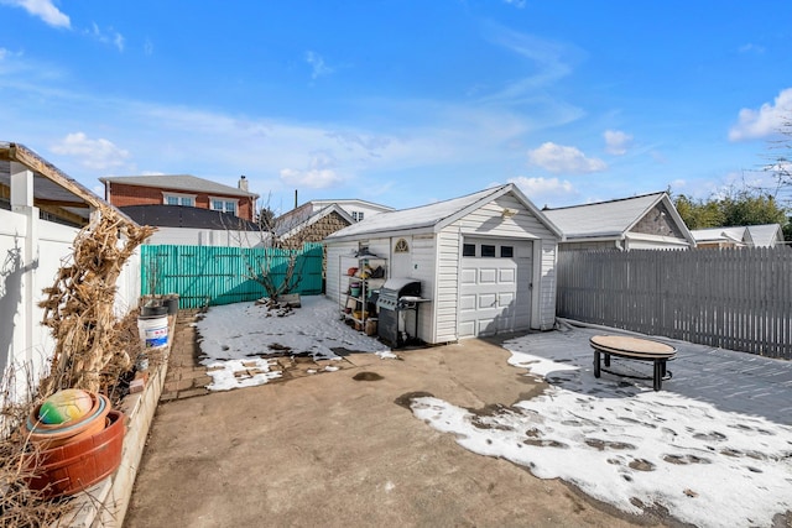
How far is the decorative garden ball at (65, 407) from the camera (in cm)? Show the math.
Edge pixels: (37, 414), (93, 401)
Real size ≈ 35.0 cm
Apparent size = sqrt((93 - 37)^2 + (414 - 401)^2) = 57 px
Focal length ≈ 340 px
Distance from the camera = focal length * real size / apparent size = 340 * 35.0 / 57 = 208.8 cm
